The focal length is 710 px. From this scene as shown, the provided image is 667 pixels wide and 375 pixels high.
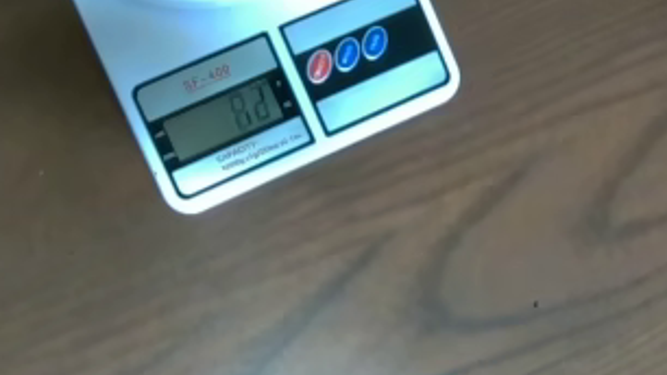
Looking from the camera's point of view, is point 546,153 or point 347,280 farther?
point 546,153

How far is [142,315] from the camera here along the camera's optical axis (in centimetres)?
31.8

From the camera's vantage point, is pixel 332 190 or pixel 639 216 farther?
pixel 639 216

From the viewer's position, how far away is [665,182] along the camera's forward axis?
0.372m

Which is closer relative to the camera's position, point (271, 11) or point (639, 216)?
point (271, 11)

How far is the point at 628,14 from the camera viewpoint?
0.384m

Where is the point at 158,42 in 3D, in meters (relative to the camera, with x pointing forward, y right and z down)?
(0.316, -0.079, -0.065)

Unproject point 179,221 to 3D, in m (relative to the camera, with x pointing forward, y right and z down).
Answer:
(0.328, -0.072, 0.016)

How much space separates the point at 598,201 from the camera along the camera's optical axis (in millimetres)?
364

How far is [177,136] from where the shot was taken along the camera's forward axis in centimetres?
31.6

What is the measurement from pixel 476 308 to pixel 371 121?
10.4 centimetres

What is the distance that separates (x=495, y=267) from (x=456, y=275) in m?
0.020

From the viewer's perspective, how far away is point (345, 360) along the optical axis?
1.084ft

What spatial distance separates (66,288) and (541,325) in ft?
0.745

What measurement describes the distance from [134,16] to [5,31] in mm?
67

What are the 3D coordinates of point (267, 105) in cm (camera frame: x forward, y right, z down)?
(32.6, -3.1, -3.7)

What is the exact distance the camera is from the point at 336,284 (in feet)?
1.101

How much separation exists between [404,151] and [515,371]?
11.9 cm

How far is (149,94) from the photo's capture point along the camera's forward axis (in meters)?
0.313

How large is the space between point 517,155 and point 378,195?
74mm

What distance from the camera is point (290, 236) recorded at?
1.101 feet
